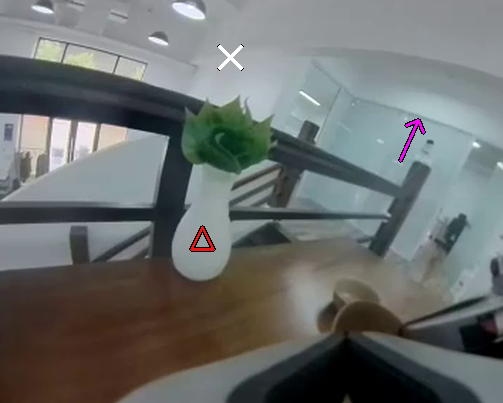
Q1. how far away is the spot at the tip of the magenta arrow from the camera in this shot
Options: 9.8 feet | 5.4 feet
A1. 9.8 feet

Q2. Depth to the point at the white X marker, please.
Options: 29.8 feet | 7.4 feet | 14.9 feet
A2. 14.9 feet

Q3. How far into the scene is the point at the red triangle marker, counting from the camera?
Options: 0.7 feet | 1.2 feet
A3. 1.2 feet

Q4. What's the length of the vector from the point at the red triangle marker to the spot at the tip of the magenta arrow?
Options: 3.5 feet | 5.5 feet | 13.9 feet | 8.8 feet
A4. 13.9 feet

